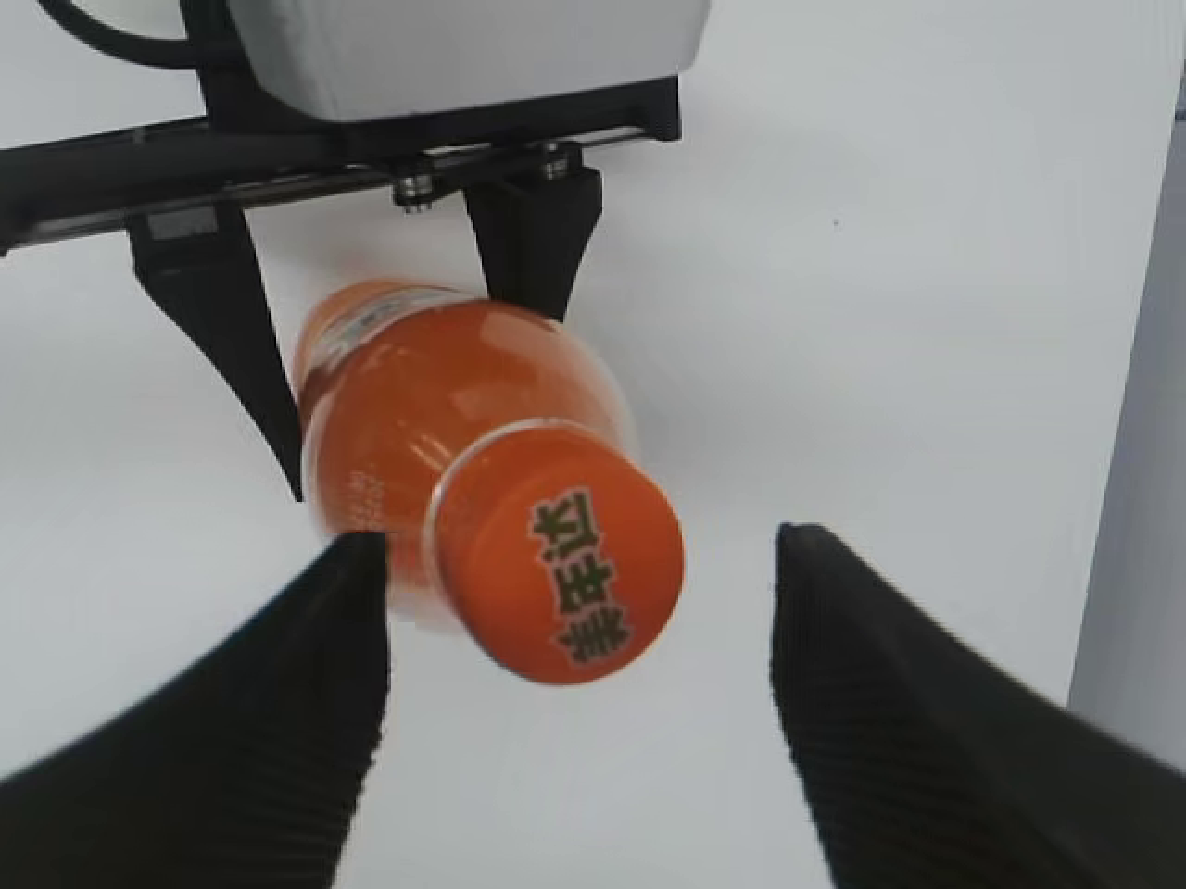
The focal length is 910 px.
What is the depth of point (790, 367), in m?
0.380
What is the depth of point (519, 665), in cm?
10.8
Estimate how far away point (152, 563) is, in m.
0.312
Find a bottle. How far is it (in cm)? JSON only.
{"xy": [501, 556], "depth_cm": 10.5}
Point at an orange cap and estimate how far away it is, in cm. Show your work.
Position in the image: (558, 538)
Opposite edges: (476, 454), (640, 652)
Span in the image = √((640 − 476)² + (652 − 454)²) = 257 px
Physical span ≈ 3.2 cm
Distance from the camera = focal length × physical span / span in the image = 910 × 3.2 / 257 = 11.3 cm
